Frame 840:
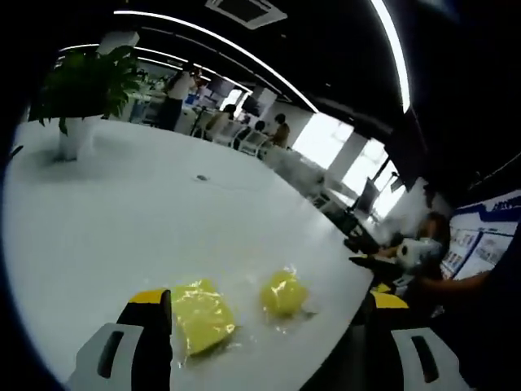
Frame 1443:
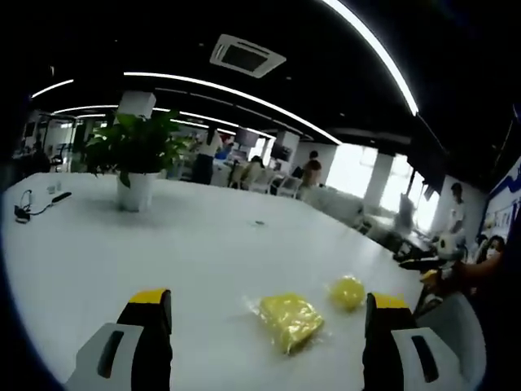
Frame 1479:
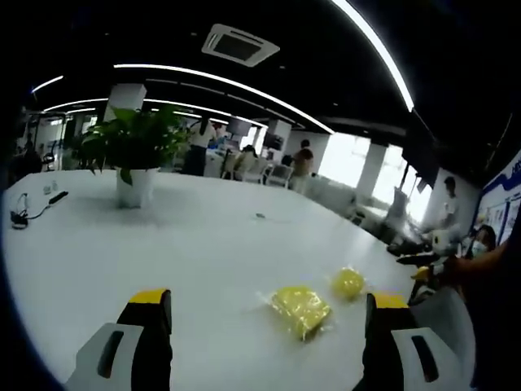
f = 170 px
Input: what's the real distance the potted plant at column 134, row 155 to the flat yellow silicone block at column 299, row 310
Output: approx 0.53 m
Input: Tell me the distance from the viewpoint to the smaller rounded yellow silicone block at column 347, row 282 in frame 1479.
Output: It's about 0.33 m away.
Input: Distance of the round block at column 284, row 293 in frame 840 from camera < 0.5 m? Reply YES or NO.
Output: YES
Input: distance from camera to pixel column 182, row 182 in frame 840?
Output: Close to 0.45 m.
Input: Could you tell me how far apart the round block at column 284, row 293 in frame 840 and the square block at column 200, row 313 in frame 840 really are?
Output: 0.15 m or so.
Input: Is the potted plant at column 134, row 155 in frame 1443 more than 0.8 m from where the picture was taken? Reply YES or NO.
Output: NO
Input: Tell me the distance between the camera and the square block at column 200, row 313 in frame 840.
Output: It's roughly 0.16 m from the lens.
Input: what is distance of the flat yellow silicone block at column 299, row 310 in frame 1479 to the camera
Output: About 0.23 m from the camera.
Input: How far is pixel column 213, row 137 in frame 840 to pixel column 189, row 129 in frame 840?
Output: Around 0.67 m.
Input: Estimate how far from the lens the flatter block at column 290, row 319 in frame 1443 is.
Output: It's 0.21 m away.
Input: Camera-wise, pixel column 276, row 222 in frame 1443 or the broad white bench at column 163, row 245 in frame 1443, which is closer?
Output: The broad white bench at column 163, row 245 in frame 1443 is the nearer one.
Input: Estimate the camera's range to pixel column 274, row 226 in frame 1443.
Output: About 0.69 m.
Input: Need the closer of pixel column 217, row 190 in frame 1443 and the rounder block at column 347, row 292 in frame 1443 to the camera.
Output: It's the rounder block at column 347, row 292 in frame 1443.
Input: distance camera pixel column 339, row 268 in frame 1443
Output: Depth: 0.48 m.
